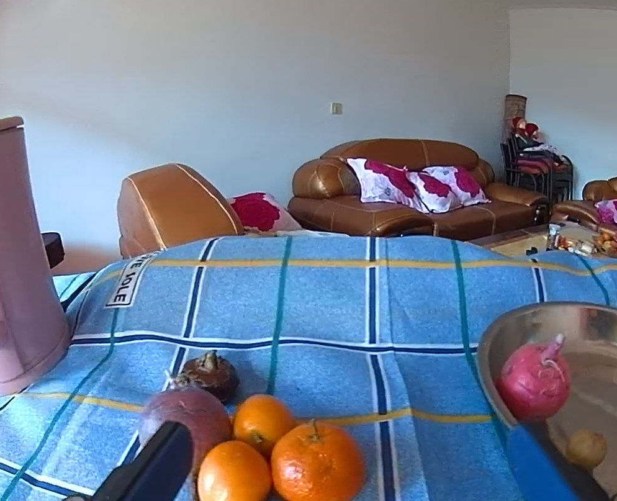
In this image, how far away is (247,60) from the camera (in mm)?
2366

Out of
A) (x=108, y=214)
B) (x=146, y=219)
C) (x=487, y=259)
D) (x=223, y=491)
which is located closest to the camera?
(x=223, y=491)

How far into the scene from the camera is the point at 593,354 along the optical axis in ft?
0.84

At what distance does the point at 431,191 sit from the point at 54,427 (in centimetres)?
258.8

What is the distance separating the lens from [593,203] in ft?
9.29

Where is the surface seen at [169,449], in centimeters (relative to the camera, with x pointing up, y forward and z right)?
(-5.2, 8.8, -3.9)

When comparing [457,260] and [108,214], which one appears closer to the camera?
[457,260]

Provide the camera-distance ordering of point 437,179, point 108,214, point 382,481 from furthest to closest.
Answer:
1. point 437,179
2. point 108,214
3. point 382,481

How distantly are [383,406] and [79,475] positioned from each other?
202 mm

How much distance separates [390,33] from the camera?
2890 mm

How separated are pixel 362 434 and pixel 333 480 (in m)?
0.06

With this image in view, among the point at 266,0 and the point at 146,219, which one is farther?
the point at 266,0

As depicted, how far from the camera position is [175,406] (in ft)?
0.57

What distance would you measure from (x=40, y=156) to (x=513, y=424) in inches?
97.81

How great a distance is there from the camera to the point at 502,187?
321.6 centimetres

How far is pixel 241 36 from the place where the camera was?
2.29 m

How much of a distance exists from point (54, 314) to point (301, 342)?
0.808 ft

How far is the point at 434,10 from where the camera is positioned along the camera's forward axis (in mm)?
3065

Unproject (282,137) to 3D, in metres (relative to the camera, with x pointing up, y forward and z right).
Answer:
(0.813, 2.644, -0.198)

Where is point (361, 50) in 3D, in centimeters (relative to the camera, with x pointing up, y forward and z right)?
(166.2, 279.9, 38.3)

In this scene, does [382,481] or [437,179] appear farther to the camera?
[437,179]

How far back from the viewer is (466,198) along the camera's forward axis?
107.97 inches

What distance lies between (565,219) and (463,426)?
3386 millimetres
